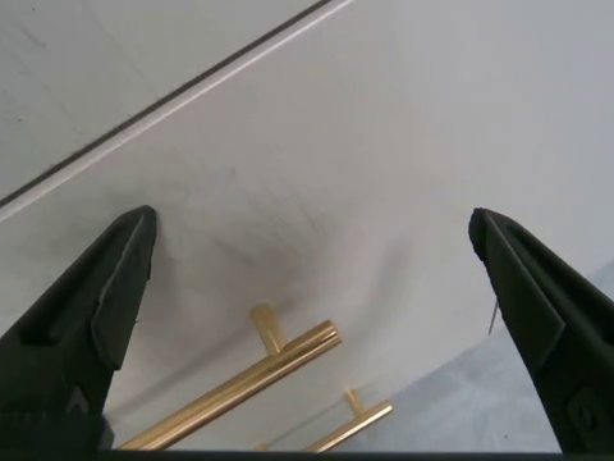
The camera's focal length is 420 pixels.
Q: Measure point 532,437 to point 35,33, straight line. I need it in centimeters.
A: ~65.3 cm
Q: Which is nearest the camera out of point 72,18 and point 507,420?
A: Point 72,18
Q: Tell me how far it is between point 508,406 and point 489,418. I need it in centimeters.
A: ~3.0 cm
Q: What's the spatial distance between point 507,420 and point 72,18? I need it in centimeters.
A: ~64.1 cm
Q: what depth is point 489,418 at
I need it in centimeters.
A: ~57.0 cm
